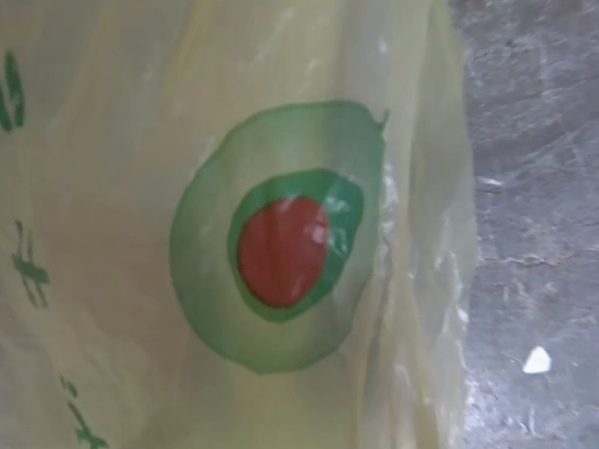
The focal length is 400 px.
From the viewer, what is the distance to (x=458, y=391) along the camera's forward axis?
0.120 m

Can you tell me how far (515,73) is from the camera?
11.5 cm

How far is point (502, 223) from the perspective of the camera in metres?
0.118

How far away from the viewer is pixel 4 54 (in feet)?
0.285

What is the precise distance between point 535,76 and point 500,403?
91mm

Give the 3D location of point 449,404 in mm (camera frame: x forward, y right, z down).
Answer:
(119, 46, 52)

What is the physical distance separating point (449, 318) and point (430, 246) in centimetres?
2.2

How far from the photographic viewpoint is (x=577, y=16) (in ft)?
0.380

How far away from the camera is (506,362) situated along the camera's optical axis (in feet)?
0.401

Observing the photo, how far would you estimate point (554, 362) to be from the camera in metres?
0.125

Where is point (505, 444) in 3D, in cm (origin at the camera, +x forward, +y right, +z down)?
(12.5, 6.7, 6.7)

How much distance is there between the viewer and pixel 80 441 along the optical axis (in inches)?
3.98

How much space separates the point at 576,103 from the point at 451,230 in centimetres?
4.8

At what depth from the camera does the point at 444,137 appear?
113 millimetres

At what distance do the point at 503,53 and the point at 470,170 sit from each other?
0.098 ft

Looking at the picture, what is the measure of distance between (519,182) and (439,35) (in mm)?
44

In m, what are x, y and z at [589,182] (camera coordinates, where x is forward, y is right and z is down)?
(0.121, 0.085, -0.011)
